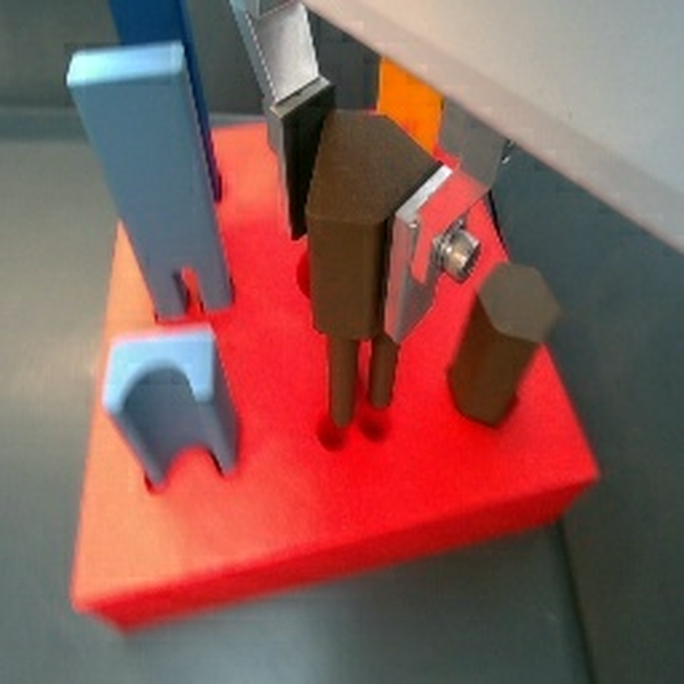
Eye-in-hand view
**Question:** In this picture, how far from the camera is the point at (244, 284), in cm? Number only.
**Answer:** 23.6

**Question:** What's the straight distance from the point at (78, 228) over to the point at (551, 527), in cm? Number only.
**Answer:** 36.4

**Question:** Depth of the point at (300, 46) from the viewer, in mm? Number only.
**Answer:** 131

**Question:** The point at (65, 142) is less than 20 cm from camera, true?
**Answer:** nope

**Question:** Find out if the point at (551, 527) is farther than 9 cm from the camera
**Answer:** yep

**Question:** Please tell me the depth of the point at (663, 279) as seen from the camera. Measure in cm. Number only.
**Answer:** 22.1

